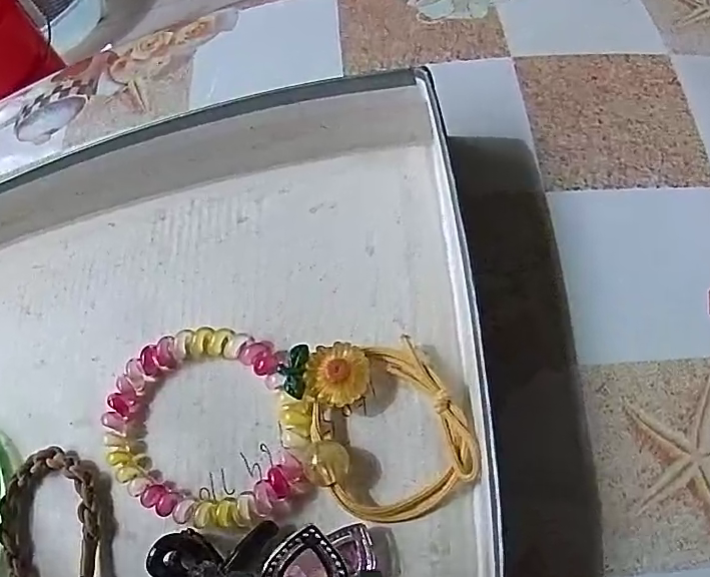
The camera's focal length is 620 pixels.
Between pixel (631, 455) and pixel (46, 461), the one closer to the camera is pixel (631, 455).
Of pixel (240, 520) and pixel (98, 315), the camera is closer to pixel (240, 520).
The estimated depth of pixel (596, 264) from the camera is 7.4 in.
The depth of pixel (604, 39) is 8.9 in.
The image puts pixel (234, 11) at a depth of 10.8 in.
